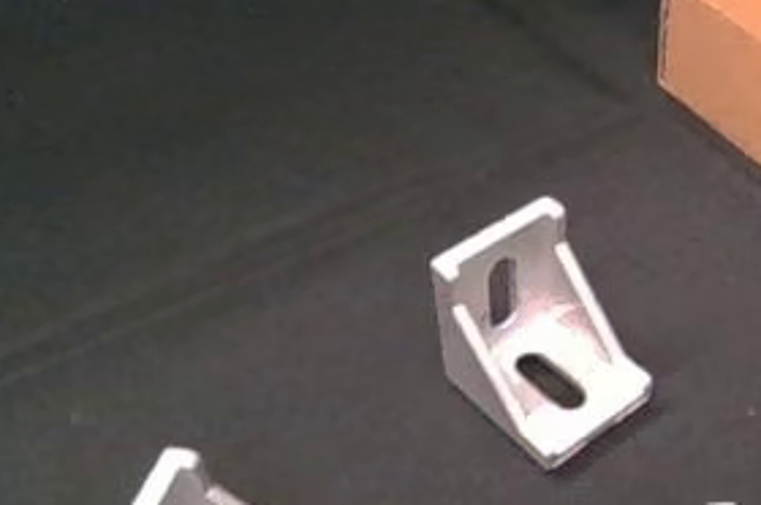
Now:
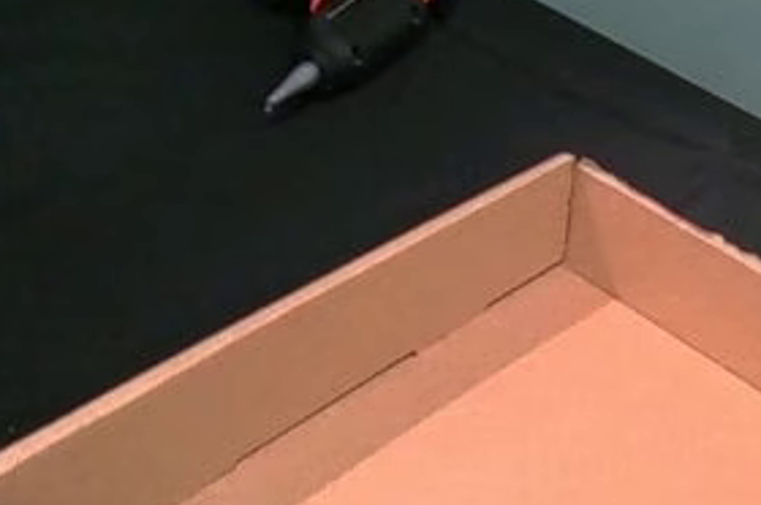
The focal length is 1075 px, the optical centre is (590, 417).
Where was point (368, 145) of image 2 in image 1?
out of view
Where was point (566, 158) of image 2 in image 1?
out of view
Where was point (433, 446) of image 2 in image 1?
out of view
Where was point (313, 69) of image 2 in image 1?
out of view
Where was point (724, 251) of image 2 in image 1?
out of view
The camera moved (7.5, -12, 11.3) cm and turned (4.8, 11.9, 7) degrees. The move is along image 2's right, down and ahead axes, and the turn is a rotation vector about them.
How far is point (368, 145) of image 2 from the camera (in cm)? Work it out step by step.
Match in image 1: out of view, so can't triangulate
Estimated depth ≈ 38.8 cm
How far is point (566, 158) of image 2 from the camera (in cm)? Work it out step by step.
Match in image 1: out of view, so can't triangulate
Estimated depth ≈ 32.3 cm
